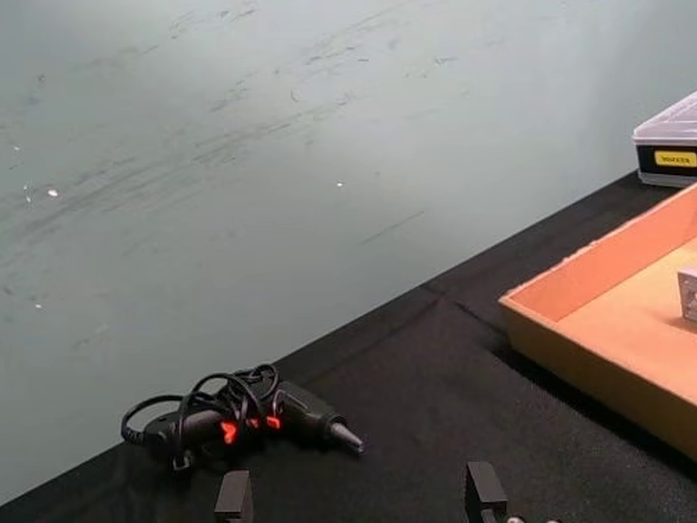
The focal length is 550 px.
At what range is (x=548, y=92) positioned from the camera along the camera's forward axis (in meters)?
0.796

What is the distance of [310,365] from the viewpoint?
1.444 ft

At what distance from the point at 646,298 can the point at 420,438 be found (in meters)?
0.178

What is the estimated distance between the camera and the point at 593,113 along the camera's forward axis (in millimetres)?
833

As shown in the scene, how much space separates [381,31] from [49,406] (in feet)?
2.096

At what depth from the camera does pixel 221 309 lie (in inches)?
28.68

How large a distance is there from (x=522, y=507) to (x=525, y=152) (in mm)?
642

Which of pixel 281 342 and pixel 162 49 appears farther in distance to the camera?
pixel 281 342

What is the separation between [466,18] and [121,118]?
454 mm

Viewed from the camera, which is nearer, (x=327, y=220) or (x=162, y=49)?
(x=162, y=49)

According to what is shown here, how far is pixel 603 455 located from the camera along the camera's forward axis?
0.893 ft

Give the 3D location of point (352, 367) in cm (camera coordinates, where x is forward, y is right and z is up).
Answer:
(41.6, 0.3, -8.1)

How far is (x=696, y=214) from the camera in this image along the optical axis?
40.3cm

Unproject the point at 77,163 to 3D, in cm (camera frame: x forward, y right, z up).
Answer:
(62.3, -31.2, 11.3)

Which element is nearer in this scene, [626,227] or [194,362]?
[626,227]

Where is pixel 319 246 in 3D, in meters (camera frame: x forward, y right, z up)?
(0.748, -0.040, 0.020)

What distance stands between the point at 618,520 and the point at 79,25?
65.1 centimetres

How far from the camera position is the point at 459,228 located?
2.675 ft

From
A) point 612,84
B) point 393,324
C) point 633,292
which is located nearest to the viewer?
point 633,292

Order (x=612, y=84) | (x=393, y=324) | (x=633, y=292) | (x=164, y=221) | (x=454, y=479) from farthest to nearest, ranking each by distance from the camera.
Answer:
(x=612, y=84)
(x=164, y=221)
(x=393, y=324)
(x=633, y=292)
(x=454, y=479)

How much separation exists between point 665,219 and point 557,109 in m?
0.465

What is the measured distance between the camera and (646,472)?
256mm

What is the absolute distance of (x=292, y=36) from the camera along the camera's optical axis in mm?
661
